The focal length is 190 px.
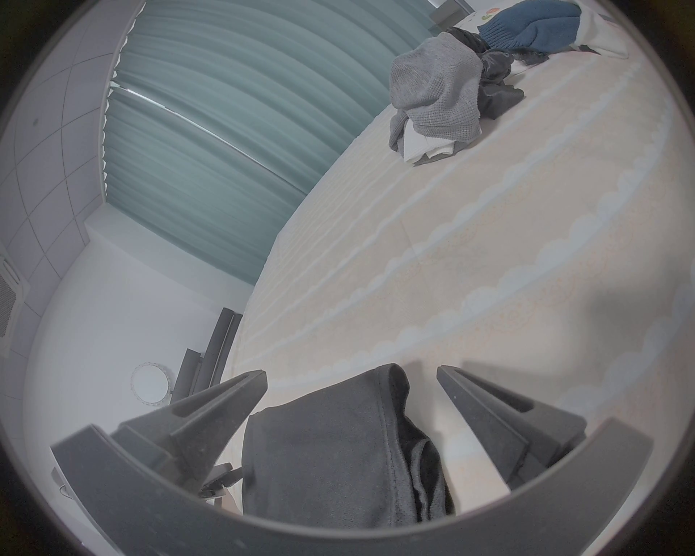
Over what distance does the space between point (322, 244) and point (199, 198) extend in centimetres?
188.5

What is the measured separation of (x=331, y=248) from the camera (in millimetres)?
355

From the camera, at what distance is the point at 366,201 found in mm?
326

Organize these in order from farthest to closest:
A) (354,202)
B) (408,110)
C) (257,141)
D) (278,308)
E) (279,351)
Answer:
(257,141)
(278,308)
(354,202)
(279,351)
(408,110)

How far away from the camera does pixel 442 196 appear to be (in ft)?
0.573

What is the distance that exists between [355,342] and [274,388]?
20.1 centimetres

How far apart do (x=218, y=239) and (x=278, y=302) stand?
1961mm

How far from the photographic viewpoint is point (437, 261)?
0.147m

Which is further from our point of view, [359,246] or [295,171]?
[295,171]

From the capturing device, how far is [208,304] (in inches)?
80.37

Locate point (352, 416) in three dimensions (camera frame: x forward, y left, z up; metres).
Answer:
(0.125, -0.004, -0.105)

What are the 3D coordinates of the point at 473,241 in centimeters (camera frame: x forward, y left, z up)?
(12.6, -9.7, 2.8)

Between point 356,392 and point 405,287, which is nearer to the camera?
point 356,392

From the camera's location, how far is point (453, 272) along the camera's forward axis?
132 millimetres

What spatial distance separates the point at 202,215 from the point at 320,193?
1624 mm

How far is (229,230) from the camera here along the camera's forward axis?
1.773m

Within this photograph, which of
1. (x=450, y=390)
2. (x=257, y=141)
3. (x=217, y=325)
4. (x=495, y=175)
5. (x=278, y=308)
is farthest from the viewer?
(x=217, y=325)

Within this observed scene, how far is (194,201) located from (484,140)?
2.233 m

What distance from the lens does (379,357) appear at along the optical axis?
0.494 feet

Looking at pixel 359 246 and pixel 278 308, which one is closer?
pixel 359 246

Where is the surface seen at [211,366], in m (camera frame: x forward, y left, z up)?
(1.713, 1.523, -0.983)

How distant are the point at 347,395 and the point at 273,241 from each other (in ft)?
6.503

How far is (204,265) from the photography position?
208.8 centimetres
